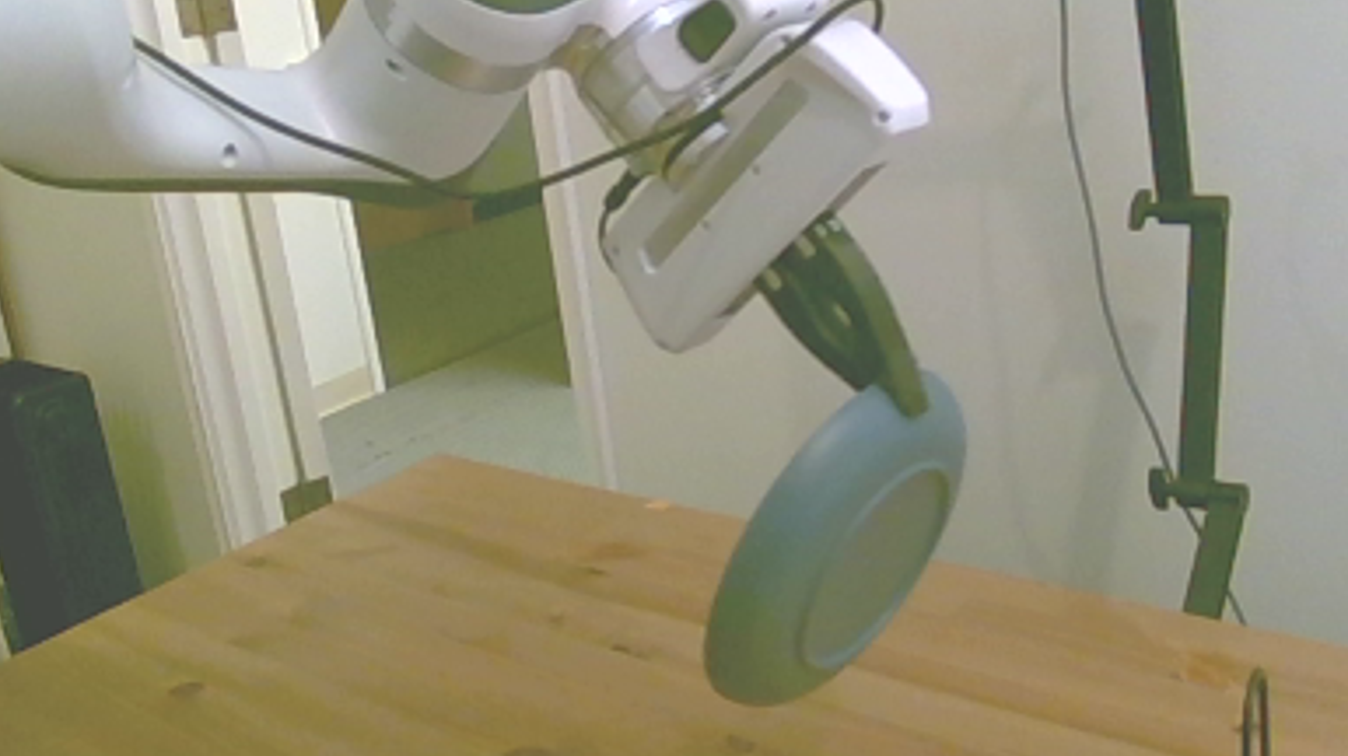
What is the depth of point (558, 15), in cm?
62.3
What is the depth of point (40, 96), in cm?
49.0
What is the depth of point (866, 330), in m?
0.64
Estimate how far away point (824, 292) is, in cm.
65.0
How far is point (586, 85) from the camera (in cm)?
68.0
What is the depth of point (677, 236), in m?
0.70
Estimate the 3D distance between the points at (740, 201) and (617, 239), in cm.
8.9
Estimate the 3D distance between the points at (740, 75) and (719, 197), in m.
0.07
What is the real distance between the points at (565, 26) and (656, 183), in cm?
10.0
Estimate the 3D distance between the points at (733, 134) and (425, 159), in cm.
15.1
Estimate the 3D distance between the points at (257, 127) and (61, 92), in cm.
14.2
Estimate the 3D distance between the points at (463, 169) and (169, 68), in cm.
14.9
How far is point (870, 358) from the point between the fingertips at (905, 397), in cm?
2.6
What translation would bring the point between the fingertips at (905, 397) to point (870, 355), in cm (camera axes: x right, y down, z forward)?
-1.7, -2.0, -0.6
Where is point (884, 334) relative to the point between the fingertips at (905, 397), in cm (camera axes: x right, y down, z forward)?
-1.1, -3.0, -0.4
